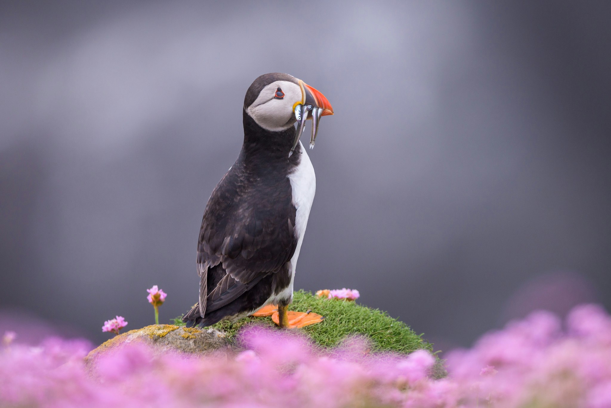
Q1. Give the depth of the puffin relative to the camera.
A1. around 51.0 centimetres

